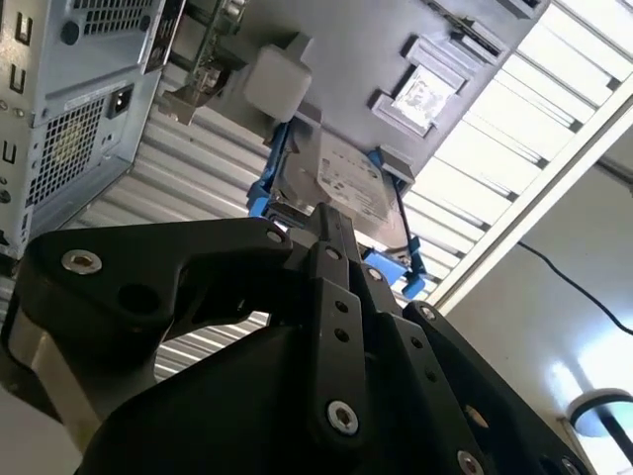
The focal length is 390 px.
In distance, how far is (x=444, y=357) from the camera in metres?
0.101

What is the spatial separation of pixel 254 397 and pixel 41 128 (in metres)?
0.187

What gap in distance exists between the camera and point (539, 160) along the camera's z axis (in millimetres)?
362

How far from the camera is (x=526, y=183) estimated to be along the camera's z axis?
373 millimetres

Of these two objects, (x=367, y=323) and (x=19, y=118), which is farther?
(x=19, y=118)

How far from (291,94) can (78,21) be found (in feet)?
0.330

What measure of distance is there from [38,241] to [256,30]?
282mm

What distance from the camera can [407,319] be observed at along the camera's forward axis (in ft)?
0.366

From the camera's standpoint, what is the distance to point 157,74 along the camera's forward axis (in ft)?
1.044

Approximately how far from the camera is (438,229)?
403 millimetres

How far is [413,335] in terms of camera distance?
0.302 ft

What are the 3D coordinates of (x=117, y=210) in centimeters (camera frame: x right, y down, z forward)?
(-20.4, -2.7, 39.9)

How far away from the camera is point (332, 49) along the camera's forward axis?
30.7 centimetres

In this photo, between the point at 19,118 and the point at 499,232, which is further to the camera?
the point at 499,232

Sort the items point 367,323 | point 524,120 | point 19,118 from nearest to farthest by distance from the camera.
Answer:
point 367,323
point 19,118
point 524,120

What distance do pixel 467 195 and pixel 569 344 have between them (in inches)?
56.56

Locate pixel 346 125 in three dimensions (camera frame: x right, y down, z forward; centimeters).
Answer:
(2.7, -9.7, 33.9)

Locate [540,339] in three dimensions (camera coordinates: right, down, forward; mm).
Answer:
(845, 387, 1458)

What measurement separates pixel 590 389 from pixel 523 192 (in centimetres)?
175.0

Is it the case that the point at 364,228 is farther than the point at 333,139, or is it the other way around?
the point at 333,139

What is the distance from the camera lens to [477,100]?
0.333 metres

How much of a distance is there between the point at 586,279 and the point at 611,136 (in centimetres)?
75.0

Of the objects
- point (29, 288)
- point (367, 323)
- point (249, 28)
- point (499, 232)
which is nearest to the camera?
point (29, 288)
